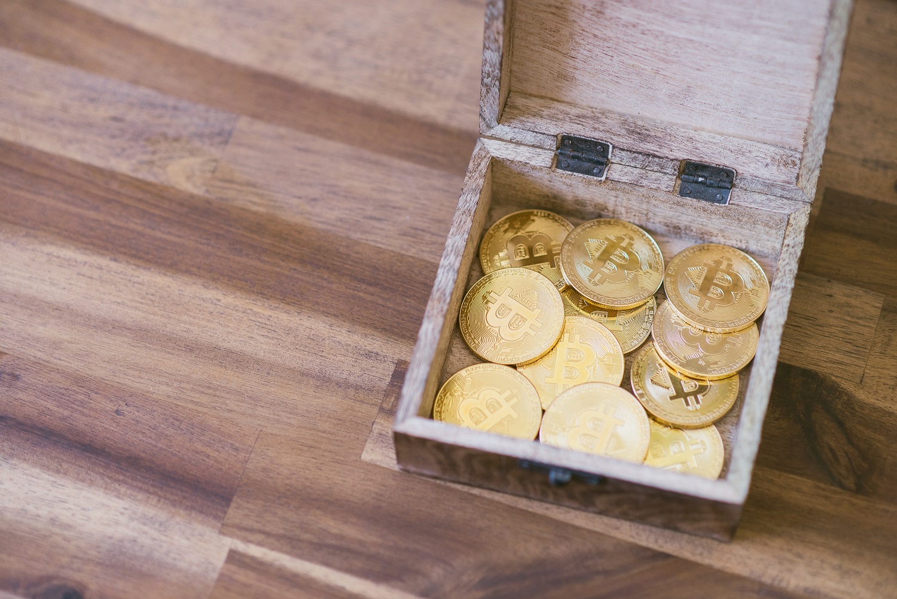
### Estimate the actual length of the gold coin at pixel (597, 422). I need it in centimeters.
3.9

